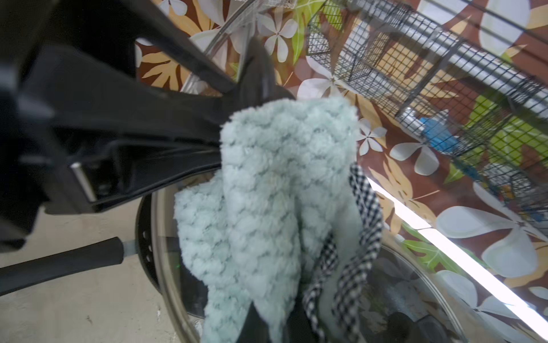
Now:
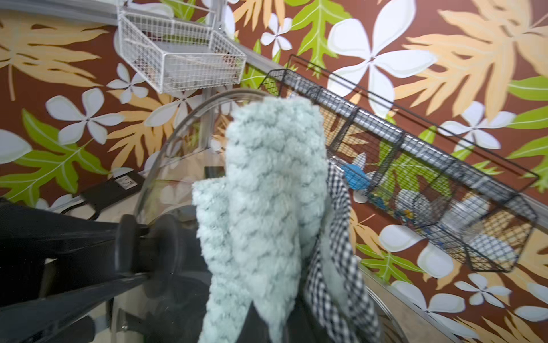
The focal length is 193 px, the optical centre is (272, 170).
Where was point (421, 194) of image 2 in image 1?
[522, 173]
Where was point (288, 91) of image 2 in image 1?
[358, 19]
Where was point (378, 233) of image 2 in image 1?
[436, 215]
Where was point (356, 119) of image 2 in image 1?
[453, 58]
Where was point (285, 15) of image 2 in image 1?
out of view
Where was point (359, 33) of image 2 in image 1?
out of view
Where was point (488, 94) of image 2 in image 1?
out of view
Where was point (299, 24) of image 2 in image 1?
out of view
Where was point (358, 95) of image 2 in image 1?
[464, 23]
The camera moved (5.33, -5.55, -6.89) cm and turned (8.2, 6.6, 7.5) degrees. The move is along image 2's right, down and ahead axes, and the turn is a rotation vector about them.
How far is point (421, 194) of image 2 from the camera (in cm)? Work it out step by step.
Match in image 1: (522, 173)
Lens distortion: small
Corrected for the turn = (522, 173) rotated by (-8.2, -6.6, -7.5) degrees = (470, 171)
Shift in x = 470 - 421 = 49 px
Pixels from centre = 470 - 272 = 198 px
Depth = (focal length · move right - pixels from centre · move ahead) / shift = (193 · 5.33 - 198 · (-6.89)) / 49 = (1028.69 - (-1364.22)) / 49 = 2392.91 / 49 = 48.8 cm
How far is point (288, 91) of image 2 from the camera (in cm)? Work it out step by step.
Match in image 1: (358, 19)
Lens distortion: small, but non-square pixels can throw off triangulation
Estimated depth ≈ 57.2 cm
